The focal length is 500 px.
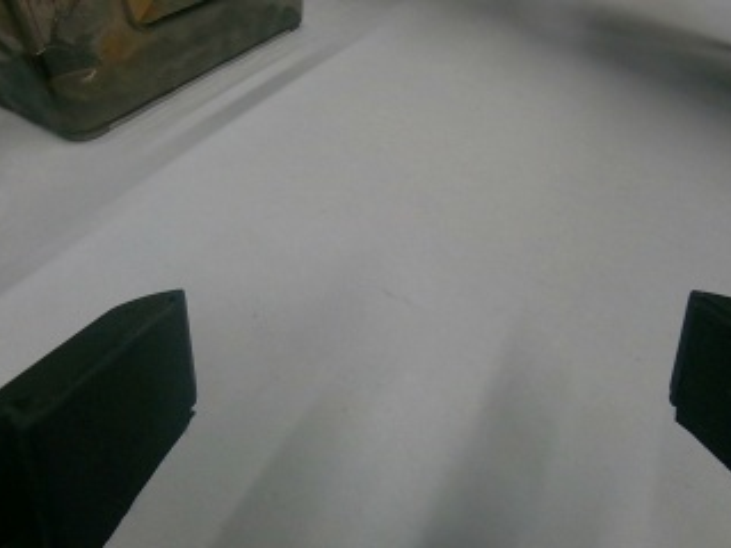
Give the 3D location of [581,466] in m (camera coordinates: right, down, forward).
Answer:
(0.058, 0.052, 0.131)

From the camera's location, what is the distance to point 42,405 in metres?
0.06

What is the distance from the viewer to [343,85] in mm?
241

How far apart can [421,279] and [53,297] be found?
0.11 meters

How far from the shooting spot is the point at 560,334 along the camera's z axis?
0.16 metres

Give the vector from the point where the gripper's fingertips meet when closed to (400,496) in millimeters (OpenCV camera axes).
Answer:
(-6, 47, 9)

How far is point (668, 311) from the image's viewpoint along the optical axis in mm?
171

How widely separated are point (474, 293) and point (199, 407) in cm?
9.2

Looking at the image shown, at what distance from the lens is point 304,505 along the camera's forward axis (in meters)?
0.12

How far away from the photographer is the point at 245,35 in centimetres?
24.0

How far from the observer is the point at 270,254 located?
16.8cm

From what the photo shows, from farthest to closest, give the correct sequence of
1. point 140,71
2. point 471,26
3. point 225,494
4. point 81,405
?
point 471,26
point 140,71
point 225,494
point 81,405

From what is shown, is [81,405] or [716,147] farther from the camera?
[716,147]

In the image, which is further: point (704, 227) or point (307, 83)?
point (307, 83)

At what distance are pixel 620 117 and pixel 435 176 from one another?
0.12 metres

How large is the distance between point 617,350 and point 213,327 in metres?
0.13

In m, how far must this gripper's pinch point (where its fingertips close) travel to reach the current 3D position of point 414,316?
0.04

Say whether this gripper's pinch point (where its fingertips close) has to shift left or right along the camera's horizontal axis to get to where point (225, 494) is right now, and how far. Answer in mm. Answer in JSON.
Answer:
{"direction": "left", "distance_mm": 48}

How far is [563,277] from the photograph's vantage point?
17.6 centimetres

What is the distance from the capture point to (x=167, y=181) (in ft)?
0.60

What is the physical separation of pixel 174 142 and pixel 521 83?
0.596 feet

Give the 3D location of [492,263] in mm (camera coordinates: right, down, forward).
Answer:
(46, -4, 176)

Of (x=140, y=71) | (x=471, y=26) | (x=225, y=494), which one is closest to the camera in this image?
(x=225, y=494)

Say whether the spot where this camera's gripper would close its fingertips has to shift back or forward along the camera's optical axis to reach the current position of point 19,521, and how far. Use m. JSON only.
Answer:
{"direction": "back", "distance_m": 0.057}

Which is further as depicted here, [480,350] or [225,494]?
[480,350]

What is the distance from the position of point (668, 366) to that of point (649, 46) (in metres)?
0.26

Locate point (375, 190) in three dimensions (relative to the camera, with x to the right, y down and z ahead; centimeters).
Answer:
(0.4, -3.3, 19.5)
